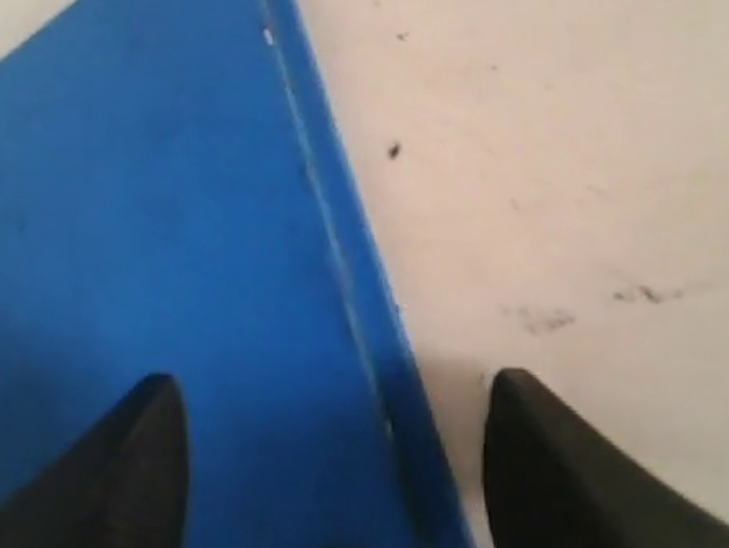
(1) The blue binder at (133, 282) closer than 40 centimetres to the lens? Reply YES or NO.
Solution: YES
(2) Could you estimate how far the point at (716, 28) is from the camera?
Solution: 10.5 centimetres
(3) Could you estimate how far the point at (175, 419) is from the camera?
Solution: 10.9 centimetres
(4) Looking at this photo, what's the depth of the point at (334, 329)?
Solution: 13.8 centimetres
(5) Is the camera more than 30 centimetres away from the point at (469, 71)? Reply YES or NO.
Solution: NO
